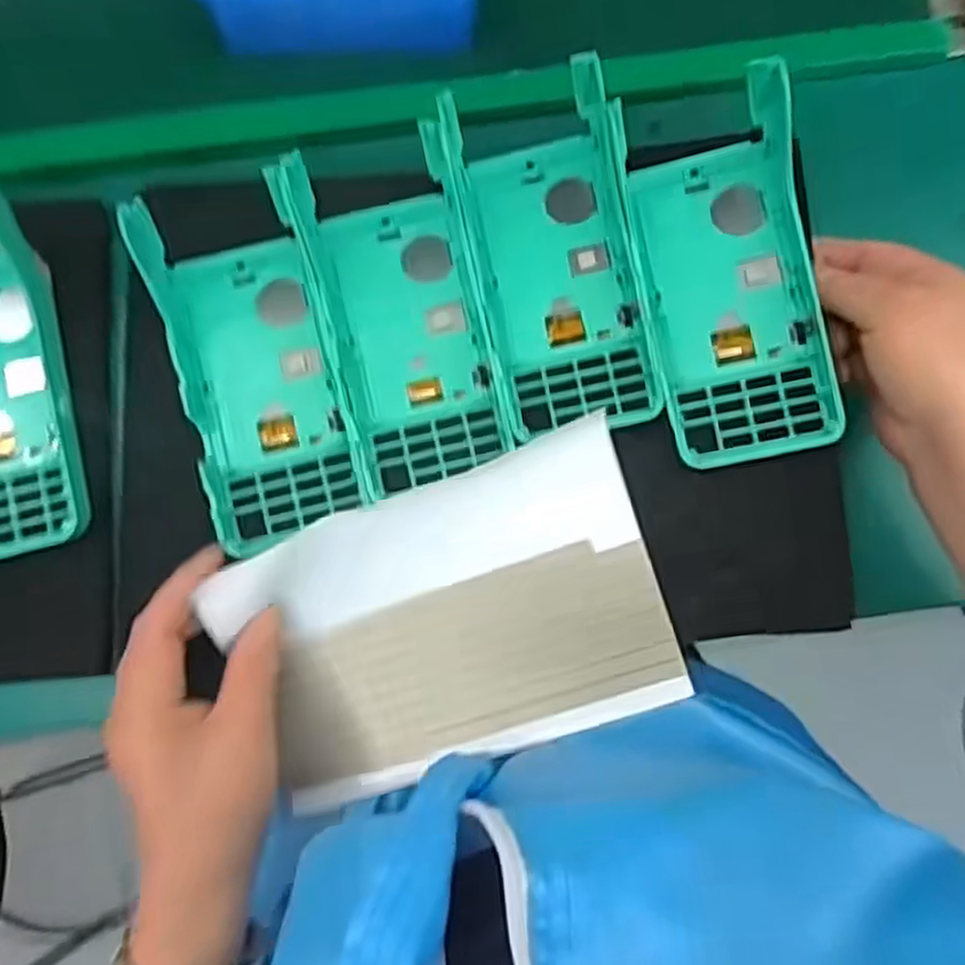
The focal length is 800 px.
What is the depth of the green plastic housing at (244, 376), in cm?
37.8
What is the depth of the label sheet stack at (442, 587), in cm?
37.2
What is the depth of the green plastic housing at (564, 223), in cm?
38.2
